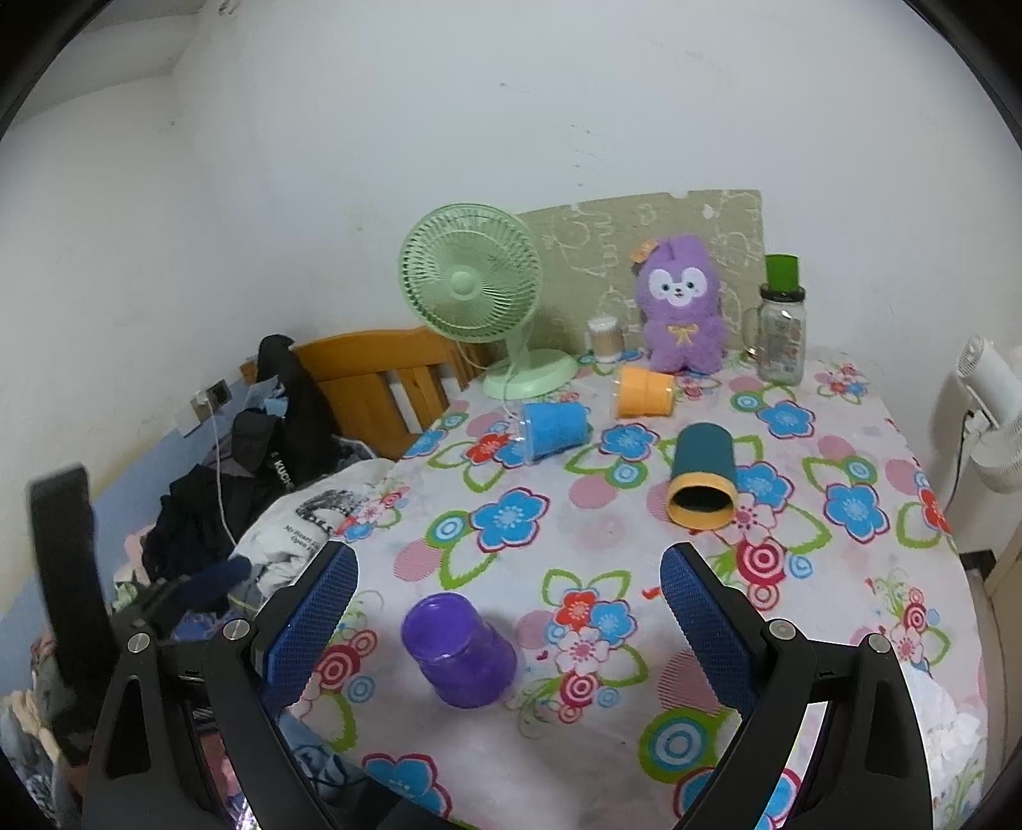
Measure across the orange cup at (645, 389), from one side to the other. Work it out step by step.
Physical size: about 6.4 cm
Opposite edges: (644, 417), (646, 368)
Apparent size = sqrt((646 - 644)^2 + (417 - 368)^2) = 49 px
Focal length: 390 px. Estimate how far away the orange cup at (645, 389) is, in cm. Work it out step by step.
Distance from the camera = focal length * physical size / apparent size = 390 * 6.4 / 49 = 50.9 cm
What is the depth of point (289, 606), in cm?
7.8
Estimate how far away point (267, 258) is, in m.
0.90
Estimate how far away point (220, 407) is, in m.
1.13
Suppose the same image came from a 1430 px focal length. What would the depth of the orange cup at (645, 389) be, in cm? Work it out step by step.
Distance from the camera = focal length * physical size / apparent size = 1430 * 6.4 / 49 = 186.8 cm
